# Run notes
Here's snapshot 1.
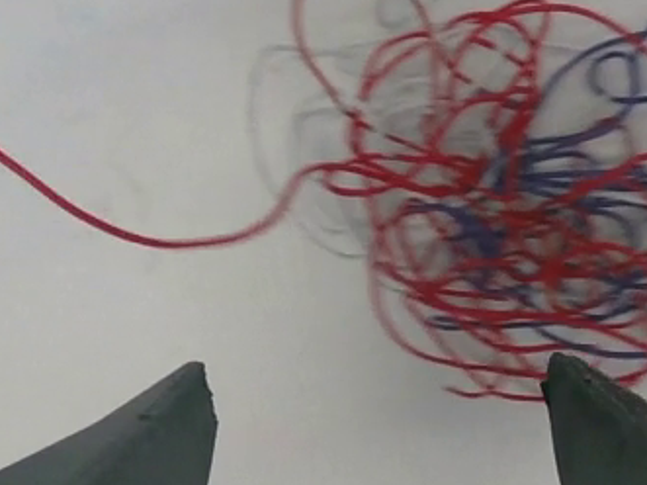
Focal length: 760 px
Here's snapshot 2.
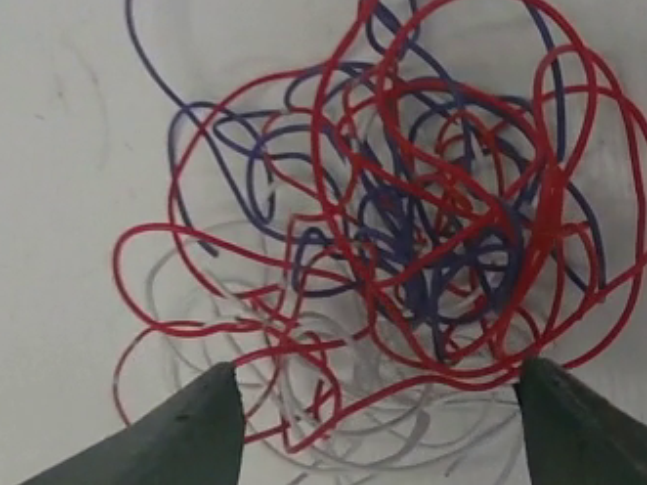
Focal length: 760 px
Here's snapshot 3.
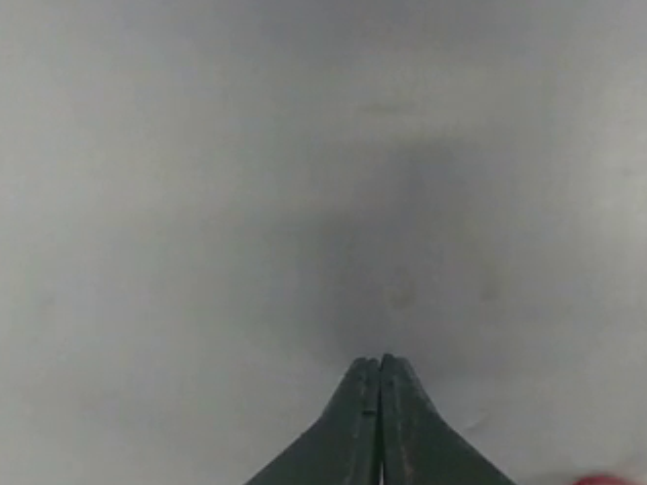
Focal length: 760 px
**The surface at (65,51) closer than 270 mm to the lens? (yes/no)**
yes

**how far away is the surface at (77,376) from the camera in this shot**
166 mm

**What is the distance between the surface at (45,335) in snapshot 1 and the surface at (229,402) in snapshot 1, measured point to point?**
84 mm

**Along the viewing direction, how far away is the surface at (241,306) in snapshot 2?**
249 mm

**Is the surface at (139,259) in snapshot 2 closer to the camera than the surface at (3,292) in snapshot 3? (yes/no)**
no

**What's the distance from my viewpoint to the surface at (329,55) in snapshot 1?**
266 mm

